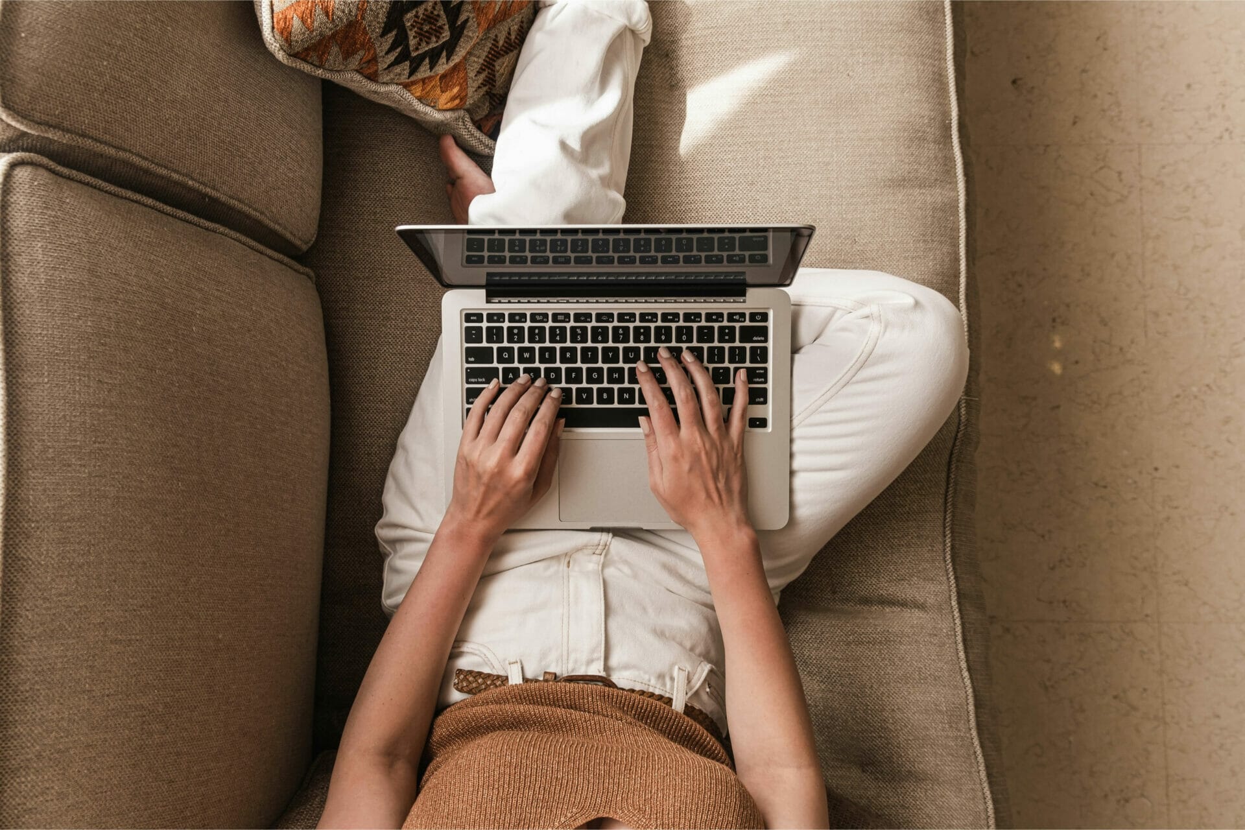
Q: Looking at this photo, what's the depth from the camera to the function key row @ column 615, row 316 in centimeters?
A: Approximately 80.7 centimeters.
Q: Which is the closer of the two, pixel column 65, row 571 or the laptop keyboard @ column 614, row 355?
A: That's pixel column 65, row 571.
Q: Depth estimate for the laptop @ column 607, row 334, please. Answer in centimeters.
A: Close to 81.0 centimeters.
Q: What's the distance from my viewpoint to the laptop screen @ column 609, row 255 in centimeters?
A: It's roughly 77.7 centimeters from the lens.
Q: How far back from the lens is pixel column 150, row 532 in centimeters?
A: It's about 67.9 centimeters away.
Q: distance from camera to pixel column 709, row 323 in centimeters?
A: Maybe 80.8 centimeters.
